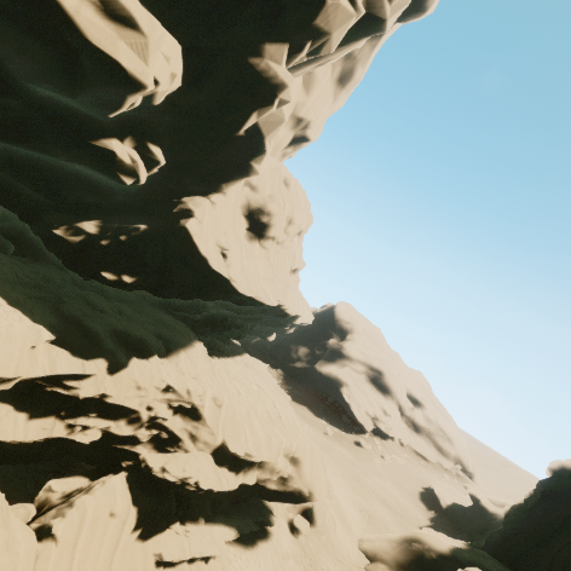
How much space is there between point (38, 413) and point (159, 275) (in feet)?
23.6

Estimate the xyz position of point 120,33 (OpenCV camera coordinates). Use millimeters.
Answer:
(-4675, -7032, 11052)

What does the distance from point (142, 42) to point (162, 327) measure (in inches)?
601

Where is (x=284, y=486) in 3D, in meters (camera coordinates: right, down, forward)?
(-0.08, 12.83, 23.77)

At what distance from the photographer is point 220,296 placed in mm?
19575

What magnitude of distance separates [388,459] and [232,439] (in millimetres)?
46219

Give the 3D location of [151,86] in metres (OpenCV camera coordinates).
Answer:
(-4.12, -6.02, 11.97)

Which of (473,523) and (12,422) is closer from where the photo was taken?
(12,422)

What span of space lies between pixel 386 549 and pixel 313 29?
86.8 ft

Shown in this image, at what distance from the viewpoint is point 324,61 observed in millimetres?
22476

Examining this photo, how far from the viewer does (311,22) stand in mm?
16274

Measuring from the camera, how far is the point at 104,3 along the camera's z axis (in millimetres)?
10893

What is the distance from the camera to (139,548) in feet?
52.5

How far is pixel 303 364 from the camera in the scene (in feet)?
247

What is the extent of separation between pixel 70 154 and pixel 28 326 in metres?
6.87

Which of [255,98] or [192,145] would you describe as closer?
[255,98]

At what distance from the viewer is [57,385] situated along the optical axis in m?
13.8

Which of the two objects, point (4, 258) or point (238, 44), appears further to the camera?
point (4, 258)

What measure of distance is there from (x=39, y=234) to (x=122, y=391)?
26.1ft

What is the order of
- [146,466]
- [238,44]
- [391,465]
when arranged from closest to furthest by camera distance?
1. [238,44]
2. [146,466]
3. [391,465]

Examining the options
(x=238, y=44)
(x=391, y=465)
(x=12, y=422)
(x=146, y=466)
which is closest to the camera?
(x=12, y=422)

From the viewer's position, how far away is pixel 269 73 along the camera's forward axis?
16861mm

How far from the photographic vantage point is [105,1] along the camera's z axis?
10.9 metres
